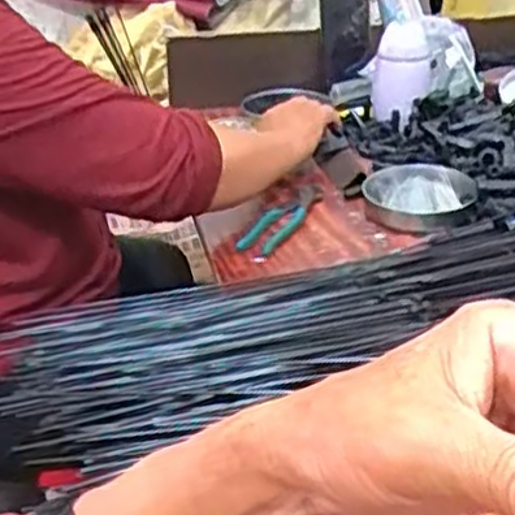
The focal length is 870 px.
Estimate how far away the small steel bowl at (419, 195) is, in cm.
97.8
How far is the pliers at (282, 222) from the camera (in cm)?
97.7
